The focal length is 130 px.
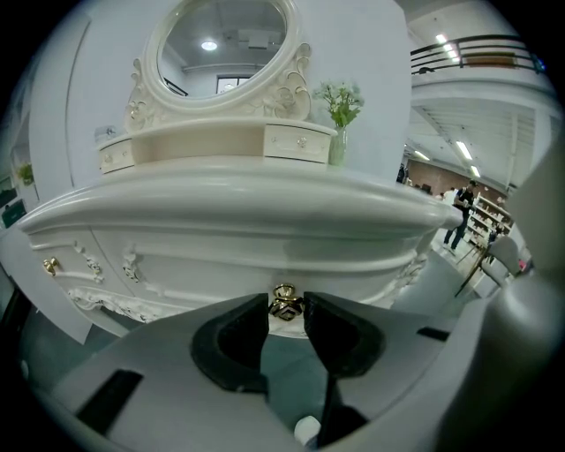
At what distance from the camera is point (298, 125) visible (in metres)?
0.271

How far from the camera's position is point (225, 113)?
313 mm

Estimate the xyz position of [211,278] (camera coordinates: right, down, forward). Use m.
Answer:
(-0.061, 0.044, 0.100)

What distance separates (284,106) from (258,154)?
18.9cm

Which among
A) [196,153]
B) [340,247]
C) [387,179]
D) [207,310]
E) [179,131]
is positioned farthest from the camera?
[387,179]

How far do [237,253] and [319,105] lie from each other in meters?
0.497

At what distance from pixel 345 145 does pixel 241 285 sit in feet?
1.623

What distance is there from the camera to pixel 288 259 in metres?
0.093

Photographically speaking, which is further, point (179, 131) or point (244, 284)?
point (179, 131)

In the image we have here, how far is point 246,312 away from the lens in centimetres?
6.8

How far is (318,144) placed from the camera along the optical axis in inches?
12.07

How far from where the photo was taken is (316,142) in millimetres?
303

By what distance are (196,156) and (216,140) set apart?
0.083 m

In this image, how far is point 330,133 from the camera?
0.970 ft

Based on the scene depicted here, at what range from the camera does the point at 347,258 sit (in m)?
0.096

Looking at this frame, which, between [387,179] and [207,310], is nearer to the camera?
[207,310]

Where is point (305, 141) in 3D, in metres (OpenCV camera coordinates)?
(0.052, -0.212, 0.294)

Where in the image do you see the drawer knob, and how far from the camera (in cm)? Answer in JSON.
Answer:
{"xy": [283, 301], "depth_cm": 9.6}

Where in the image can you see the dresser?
(220, 212)
